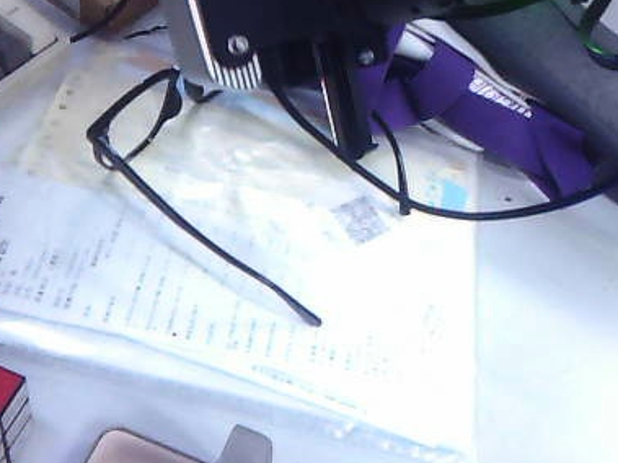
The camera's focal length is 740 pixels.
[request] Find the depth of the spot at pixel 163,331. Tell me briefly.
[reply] It's about 375 mm away.
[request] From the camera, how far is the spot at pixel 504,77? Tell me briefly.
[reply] Around 493 mm.
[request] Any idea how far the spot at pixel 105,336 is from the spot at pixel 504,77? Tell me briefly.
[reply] Approximately 306 mm.
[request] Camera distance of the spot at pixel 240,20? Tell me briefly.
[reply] Estimated at 271 mm.
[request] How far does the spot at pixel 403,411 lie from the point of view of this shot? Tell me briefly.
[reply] Close to 386 mm.
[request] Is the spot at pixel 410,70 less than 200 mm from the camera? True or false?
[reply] false
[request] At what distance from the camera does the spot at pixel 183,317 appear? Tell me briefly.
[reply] About 382 mm.
